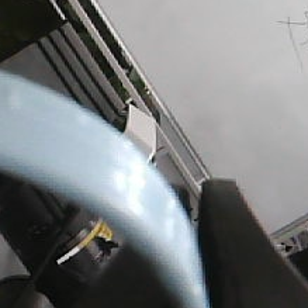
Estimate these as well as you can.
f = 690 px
[INFO] pixel (280, 34) depth value: 2.03 m
[INFO] the whiteboard at (256, 0) camera distance: 2.00 m
[INFO] larger camera distance pixel (132, 61) or pixel (136, 123): pixel (132, 61)
[INFO] pixel (138, 69) depth (from camera): 2.04 m
[INFO] pixel (132, 61) to pixel (159, 49) straight line: 0.09 m
[INFO] pixel (114, 132) camera range: 0.09 m
[INFO] depth to pixel (159, 49): 2.04 m
